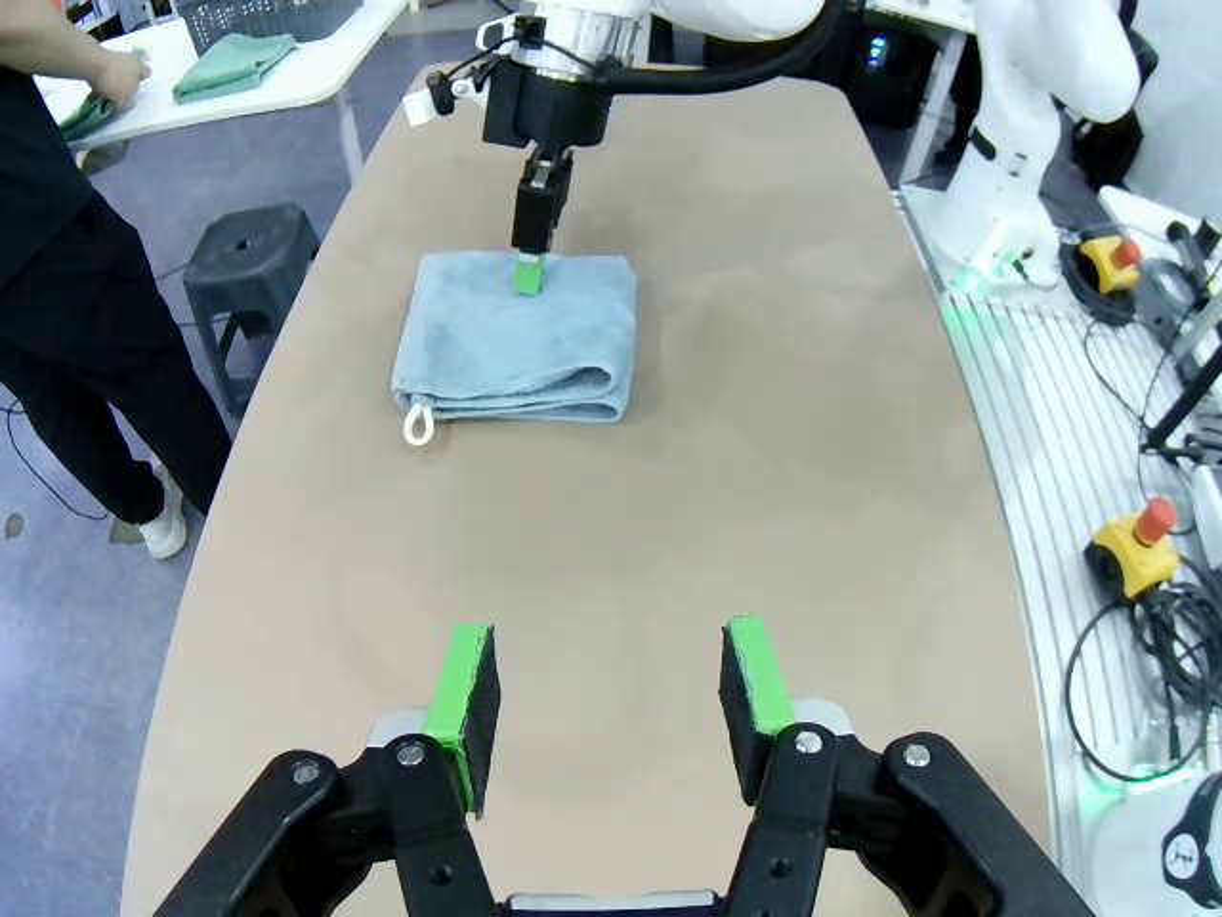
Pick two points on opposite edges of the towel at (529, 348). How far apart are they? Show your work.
True size ≈ 18.2 cm
Edges: (400, 348), (632, 348)
Size in pixels = 632 - 400 = 232 px
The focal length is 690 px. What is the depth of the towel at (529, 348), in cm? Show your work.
Distance from the camera = focal length × true size / size in pixels = 690 × 18.2 / 232 = 54.1 cm
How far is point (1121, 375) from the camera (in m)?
0.767
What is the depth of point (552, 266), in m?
0.578
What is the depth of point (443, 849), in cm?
7.9
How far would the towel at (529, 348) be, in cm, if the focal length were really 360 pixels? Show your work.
Distance from the camera = focal length × true size / size in pixels = 360 × 18.2 / 232 = 28.2 cm
